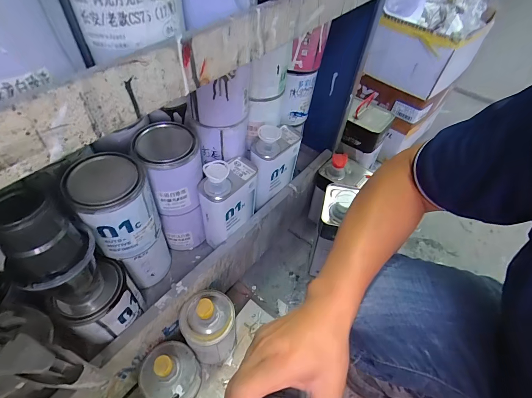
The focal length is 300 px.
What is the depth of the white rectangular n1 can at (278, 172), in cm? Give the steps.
Edges: (276, 126), (256, 210)
True size ≈ 18.2 cm
Size in pixels = √((276 - 256)² + (210 - 126)²) = 86 px
Distance = focal length · true size / size in pixels = 300 · 18.2 / 86 = 63.5 cm
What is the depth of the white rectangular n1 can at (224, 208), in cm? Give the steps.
Edges: (214, 160), (214, 248)
True size ≈ 16.7 cm
Size in pixels = 248 - 160 = 88 px
Distance = focal length · true size / size in pixels = 300 · 16.7 / 88 = 56.9 cm
